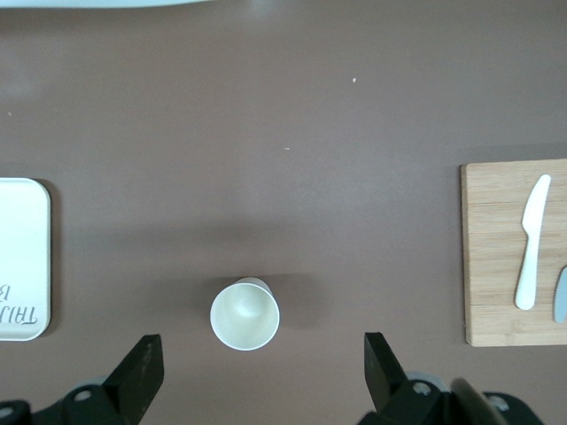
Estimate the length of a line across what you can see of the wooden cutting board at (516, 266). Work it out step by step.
Actual span ≈ 23.5 cm
Endpoints: (513, 162), (519, 345)
Span in the image = sqrt((519 - 513)^2 + (345 - 162)^2) = 183 px
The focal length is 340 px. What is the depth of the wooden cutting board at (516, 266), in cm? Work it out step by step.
Distance from the camera = focal length * actual span / span in the image = 340 * 23.5 / 183 = 43.7 cm
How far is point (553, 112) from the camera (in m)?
0.446
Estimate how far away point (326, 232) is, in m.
0.457
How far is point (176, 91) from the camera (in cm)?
46.0
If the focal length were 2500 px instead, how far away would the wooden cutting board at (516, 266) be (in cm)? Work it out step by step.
Distance from the camera = focal length * actual span / span in the image = 2500 * 23.5 / 183 = 321.0 cm
